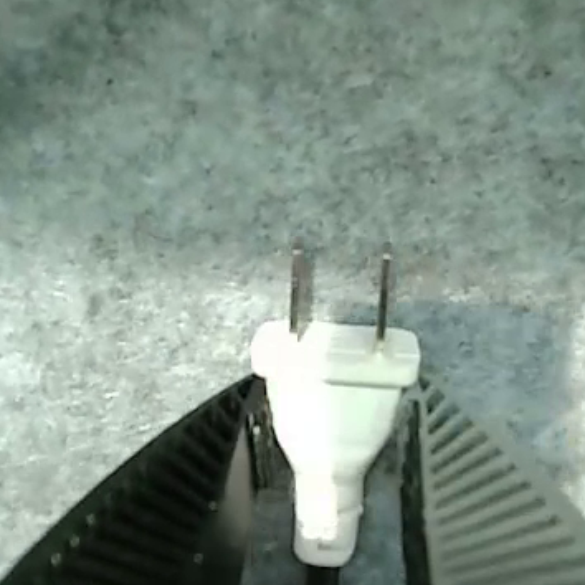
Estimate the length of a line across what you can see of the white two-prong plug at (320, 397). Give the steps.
Physical size ≈ 2.2 cm
Opposite edges: (257, 374), (393, 424)
Size in pixels = √((393 − 257)² + (424 − 374)²) = 145 px
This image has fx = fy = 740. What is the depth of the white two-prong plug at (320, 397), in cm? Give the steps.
Distance from the camera = focal length × physical size / size in pixels = 740 × 2.2 / 145 = 11.2 cm
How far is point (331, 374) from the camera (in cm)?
10.7
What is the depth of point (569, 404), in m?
0.115
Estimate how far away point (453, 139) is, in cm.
10.2
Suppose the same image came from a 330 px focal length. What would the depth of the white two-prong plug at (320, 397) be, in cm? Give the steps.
Distance from the camera = focal length × physical size / size in pixels = 330 × 2.2 / 145 = 5.0 cm
